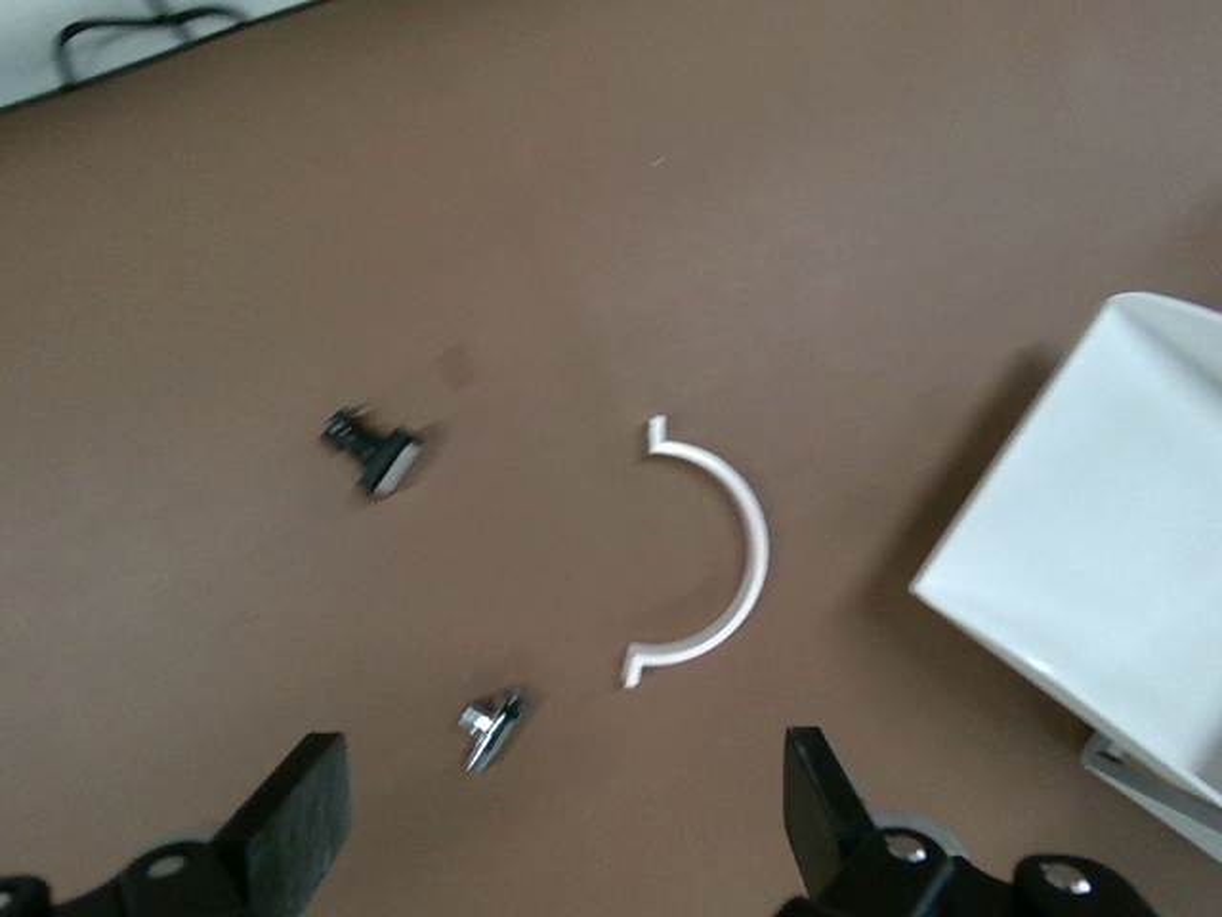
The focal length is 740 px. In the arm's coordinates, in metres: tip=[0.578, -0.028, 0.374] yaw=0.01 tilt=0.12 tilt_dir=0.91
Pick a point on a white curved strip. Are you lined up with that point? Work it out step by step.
White curved strip: at (642, 654)
Where the gripper would land: (565, 556)
Offset right in the image ≈ 0.053 m
Offset up in the image ≈ -0.071 m
Image right, in the arm's axes = (cos(yaw), sin(yaw)) = (cos(0.01), sin(0.01)) = (1.000, 0.010)
Image up, in the arm's axes = (-sin(yaw), cos(yaw)) = (-0.010, 1.000)
Move = offset right × image right + offset up × image up = 0.053 × (1.000, 0.010) + (-0.071) × (-0.010, 1.000) = (0.054, -0.070) m
Goal = tip + move = (0.578, -0.028) + (0.054, -0.070) = (0.632, -0.098) m
Length of the move = √(0.054² + (-0.070)²) = 0.088 m
Lined up (within 0.02 m)? 0.088 ≥ 0.02, so no
